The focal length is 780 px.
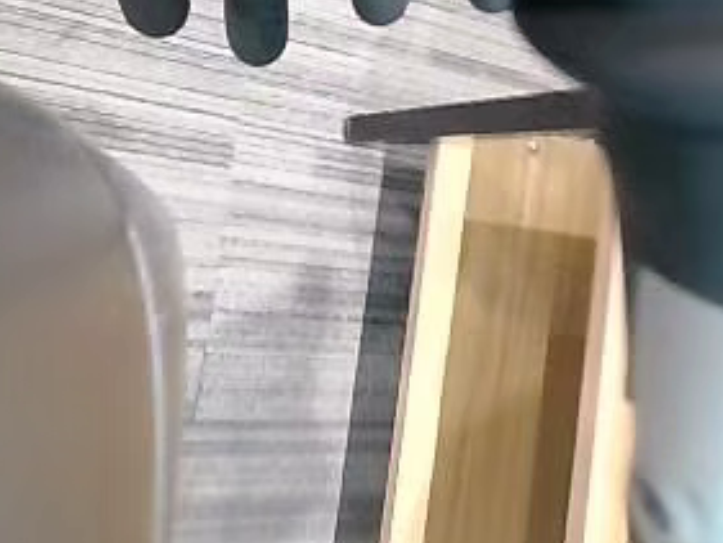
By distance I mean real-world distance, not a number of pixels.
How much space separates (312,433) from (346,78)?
29.2 cm

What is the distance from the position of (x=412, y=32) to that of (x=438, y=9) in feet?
0.114

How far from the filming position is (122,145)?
535 mm

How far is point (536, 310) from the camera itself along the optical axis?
615 millimetres

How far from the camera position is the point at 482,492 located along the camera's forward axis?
1.997 ft

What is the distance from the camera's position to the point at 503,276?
23.57 inches

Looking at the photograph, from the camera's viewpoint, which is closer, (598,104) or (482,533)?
(598,104)

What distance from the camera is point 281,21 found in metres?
0.157

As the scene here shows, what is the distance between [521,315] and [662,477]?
54.5 centimetres

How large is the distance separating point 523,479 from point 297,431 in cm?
17.6

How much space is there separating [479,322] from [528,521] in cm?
15.8

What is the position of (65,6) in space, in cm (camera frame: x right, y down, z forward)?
(-20.6, -18.5, 50.2)

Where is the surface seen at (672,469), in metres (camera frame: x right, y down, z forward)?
(0.026, 0.016, 0.072)

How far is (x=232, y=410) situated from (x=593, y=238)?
31.4cm

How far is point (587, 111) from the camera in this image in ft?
1.368

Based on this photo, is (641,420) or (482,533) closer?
(641,420)

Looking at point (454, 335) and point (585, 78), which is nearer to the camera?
point (585, 78)

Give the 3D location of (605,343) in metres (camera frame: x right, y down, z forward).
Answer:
(0.130, 0.036, 0.437)

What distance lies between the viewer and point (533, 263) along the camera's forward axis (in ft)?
2.002

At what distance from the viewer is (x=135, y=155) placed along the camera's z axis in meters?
0.541

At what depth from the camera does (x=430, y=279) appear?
1.887 feet
